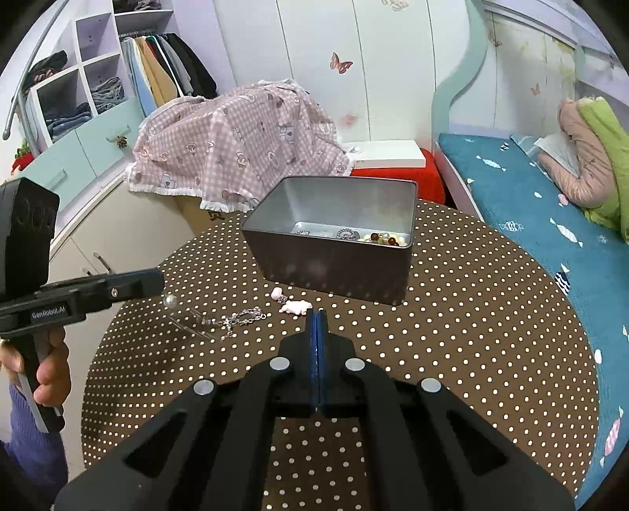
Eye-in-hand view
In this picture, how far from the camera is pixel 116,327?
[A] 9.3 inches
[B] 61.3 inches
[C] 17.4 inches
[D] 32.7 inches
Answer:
[A] 9.3 inches
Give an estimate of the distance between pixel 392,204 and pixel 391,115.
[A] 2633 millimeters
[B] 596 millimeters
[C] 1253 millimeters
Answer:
[C] 1253 millimeters
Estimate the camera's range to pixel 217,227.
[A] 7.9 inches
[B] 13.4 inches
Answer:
[B] 13.4 inches
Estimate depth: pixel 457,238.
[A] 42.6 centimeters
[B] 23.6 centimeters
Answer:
[B] 23.6 centimeters
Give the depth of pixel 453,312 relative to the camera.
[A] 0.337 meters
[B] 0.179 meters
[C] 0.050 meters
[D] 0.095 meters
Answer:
[B] 0.179 meters
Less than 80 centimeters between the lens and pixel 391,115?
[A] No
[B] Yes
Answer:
[A] No
